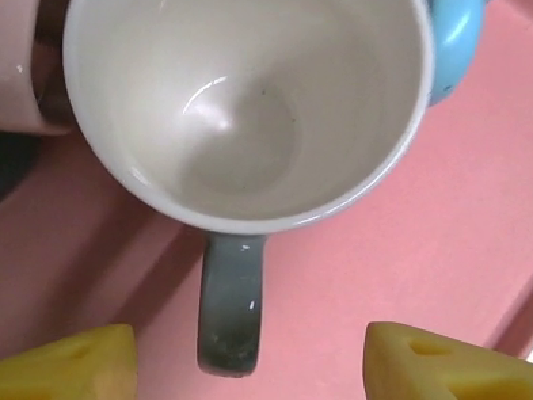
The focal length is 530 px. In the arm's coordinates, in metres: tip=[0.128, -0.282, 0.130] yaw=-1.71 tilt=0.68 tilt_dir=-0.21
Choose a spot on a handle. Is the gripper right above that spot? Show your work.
Handle: pixel (231, 292)
Spot straight below the gripper: (243, 331)
Gap right in the image ≈ -0.003 m
Gap up in the image ≈ 0.009 m
Image right, in the arm's axes = (cos(yaw), sin(yaw)) = (cos(-1.71), sin(-1.71)) = (-0.139, -0.990)
Image up, in the arm's axes = (-sin(yaw), cos(yaw)) = (0.990, -0.139)
Move = gap right · image right + gap up · image up = -0.003 · (-0.139, -0.990) + 0.009 · (0.990, -0.139) = (0.009, 0.002) m
New position = tip + move = (0.128, -0.282) + (0.009, 0.002) = (0.137, -0.280) m
Length of the move = √(0.009² + 0.002²) = 0.009 m
Lined up (within 0.02 m)? 0.009 < 0.02, so yes
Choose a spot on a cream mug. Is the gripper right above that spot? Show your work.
Cream mug: pixel (250, 58)
Spot straight below the gripper: (243, 331)
Gap right in the image ≈ 0.004 m
Gap up in the image ≈ 0.075 m
Image right, in the arm's axes = (cos(yaw), sin(yaw)) = (cos(-1.71), sin(-1.71)) = (-0.139, -0.990)
Image up, in the arm's axes = (-sin(yaw), cos(yaw)) = (0.990, -0.139)
Move = gap right · image right + gap up · image up = 0.004 · (-0.139, -0.990) + 0.075 · (0.990, -0.139) = (0.074, -0.014) m
New position = tip + move = (0.128, -0.282) + (0.074, -0.014) = (0.202, -0.296) m
Length of the move = √(0.074² + (-0.014)²) = 0.075 m
Lined up (within 0.02 m)? 0.075 ≥ 0.02, so no
